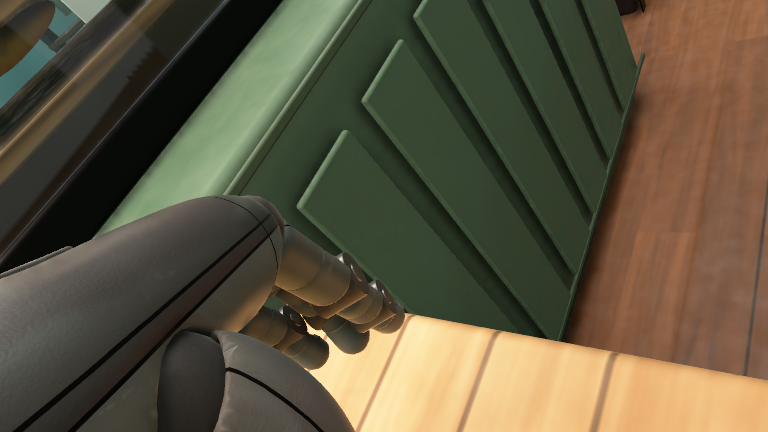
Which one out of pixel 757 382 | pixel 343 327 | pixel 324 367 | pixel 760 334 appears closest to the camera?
pixel 343 327

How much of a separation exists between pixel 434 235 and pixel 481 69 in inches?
12.19

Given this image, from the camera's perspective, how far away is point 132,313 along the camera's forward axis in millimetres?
78

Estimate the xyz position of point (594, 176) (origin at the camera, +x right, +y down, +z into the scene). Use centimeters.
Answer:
(51.3, -9.6, 125.1)

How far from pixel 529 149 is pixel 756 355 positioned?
60.1cm

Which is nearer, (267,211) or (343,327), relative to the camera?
(267,211)

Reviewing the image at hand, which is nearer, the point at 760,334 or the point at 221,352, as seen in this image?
the point at 221,352

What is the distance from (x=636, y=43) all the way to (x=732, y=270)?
37.54 inches

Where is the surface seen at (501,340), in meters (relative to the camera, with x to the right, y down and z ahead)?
(0.081, 0.086, 0.356)

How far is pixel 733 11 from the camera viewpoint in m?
1.60

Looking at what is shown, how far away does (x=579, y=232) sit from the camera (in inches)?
46.84

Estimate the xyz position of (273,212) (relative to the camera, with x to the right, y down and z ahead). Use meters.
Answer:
(-0.032, -0.001, 0.150)

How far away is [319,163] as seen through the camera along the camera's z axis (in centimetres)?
65.6

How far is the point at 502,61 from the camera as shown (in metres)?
0.98

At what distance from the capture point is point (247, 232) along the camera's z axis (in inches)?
4.72

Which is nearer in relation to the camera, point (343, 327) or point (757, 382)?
point (343, 327)

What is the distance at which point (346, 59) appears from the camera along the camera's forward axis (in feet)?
2.25

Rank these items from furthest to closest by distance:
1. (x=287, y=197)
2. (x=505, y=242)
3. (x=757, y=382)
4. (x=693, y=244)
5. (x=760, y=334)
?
(x=693, y=244) → (x=760, y=334) → (x=505, y=242) → (x=287, y=197) → (x=757, y=382)

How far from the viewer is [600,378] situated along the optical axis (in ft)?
0.99

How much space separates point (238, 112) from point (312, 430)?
2.020 ft

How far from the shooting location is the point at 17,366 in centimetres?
6.1

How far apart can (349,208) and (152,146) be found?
0.30m

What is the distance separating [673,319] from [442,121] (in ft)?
2.44
